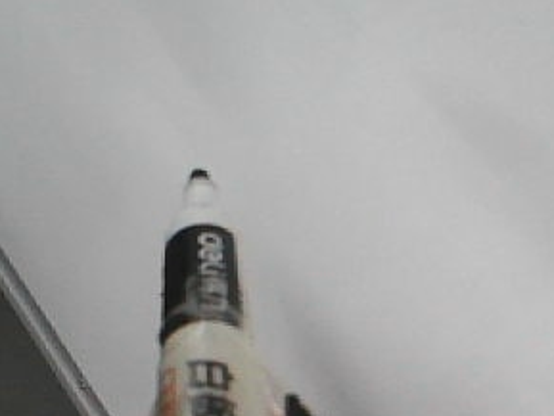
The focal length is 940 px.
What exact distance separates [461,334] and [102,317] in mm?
192

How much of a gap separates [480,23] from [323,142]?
0.07 metres

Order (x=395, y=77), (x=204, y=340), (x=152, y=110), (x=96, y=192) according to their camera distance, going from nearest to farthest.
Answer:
(x=204, y=340) < (x=395, y=77) < (x=152, y=110) < (x=96, y=192)

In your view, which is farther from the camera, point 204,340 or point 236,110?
point 236,110

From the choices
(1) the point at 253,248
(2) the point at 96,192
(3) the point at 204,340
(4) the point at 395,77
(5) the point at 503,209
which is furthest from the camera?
(2) the point at 96,192

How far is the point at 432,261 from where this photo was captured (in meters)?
0.31

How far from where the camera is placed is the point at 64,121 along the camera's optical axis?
1.447 feet

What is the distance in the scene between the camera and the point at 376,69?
0.32 meters

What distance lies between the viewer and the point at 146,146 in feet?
1.32

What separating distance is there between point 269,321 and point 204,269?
225mm

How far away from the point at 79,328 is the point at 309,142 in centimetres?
17.3

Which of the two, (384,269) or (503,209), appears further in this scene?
(384,269)

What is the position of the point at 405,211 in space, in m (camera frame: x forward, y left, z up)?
(0.318, -0.043, -0.001)

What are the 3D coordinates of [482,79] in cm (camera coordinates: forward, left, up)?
(29.7, -6.2, 3.9)

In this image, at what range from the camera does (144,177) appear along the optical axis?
1.334 feet

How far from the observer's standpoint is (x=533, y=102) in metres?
0.29

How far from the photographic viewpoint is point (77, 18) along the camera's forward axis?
426mm

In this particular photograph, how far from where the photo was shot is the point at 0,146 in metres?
0.48

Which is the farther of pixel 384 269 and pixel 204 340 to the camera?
pixel 384 269

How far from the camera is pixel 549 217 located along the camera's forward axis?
0.29m

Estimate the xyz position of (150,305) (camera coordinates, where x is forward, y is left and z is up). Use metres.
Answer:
(0.412, 0.056, -0.043)

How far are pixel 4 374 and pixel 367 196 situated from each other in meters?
0.93

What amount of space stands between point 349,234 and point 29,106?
199 mm
